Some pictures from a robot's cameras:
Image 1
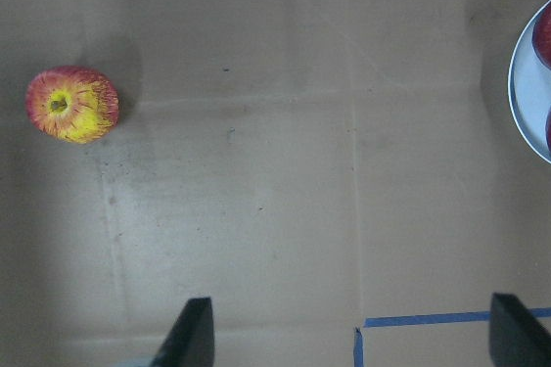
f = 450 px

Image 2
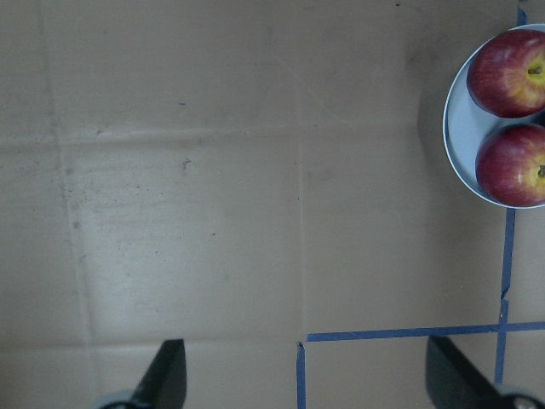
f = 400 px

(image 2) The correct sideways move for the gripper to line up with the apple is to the right.
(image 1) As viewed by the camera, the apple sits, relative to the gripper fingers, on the left.
